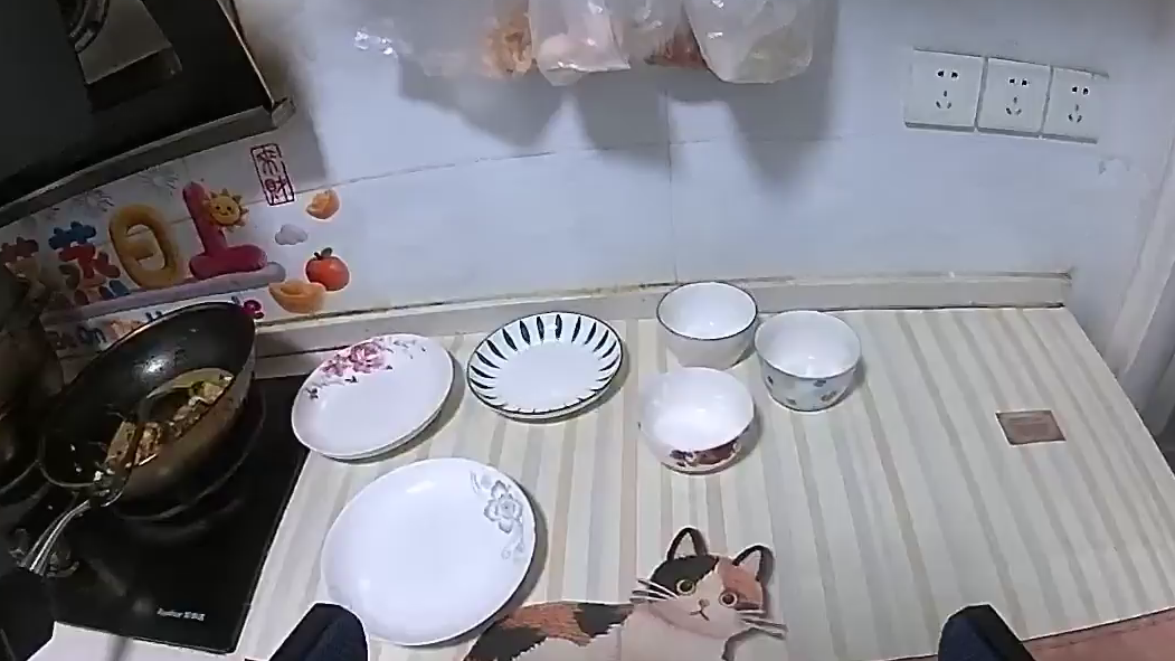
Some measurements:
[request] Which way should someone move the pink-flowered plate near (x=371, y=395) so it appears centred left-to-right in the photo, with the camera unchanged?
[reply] right
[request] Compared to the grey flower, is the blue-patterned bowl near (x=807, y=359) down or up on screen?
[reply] up
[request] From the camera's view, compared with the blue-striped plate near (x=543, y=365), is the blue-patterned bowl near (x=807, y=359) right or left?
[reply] right
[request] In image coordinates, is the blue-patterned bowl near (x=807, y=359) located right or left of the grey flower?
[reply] right
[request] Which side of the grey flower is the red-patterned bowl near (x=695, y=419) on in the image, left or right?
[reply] right
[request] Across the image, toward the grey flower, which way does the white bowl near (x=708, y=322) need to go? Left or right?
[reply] left
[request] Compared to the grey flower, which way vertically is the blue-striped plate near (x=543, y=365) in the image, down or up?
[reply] up
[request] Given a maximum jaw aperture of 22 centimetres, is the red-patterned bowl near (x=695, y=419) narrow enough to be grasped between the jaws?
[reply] yes
